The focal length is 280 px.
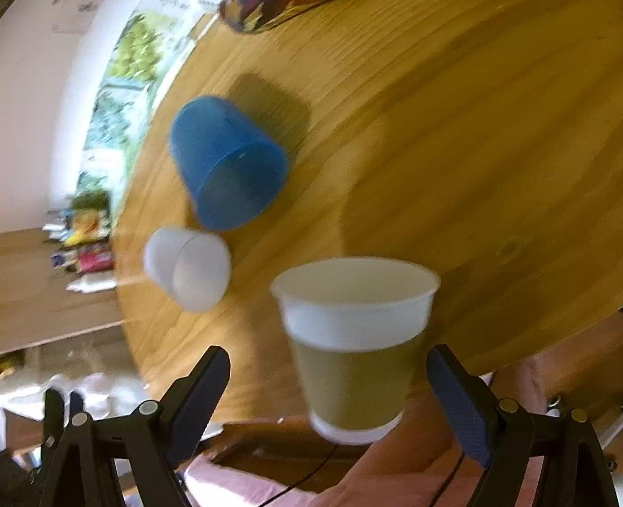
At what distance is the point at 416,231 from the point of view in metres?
0.142

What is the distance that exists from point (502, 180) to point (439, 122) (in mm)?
46

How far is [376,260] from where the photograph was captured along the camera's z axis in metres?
0.148

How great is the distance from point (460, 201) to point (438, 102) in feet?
0.189

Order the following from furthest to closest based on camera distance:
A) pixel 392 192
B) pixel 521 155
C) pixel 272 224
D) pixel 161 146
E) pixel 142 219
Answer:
pixel 142 219 > pixel 161 146 > pixel 272 224 > pixel 392 192 > pixel 521 155

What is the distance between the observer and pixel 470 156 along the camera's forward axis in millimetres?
120

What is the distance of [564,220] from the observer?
0.302 feet

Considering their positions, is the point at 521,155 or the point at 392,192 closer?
the point at 521,155

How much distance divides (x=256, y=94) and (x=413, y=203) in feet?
0.549

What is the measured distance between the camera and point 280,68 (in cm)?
19.3

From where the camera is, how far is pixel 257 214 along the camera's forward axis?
0.207 metres

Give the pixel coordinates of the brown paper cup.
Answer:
[354,342]

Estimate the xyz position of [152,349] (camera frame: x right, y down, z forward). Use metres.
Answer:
(-0.299, 0.172, 0.432)

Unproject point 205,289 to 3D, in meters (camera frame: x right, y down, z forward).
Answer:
(-0.092, 0.030, 0.227)

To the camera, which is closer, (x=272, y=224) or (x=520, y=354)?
(x=520, y=354)

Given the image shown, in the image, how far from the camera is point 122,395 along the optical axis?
1.787 feet

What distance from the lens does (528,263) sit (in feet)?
0.349

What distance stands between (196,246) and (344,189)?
126mm
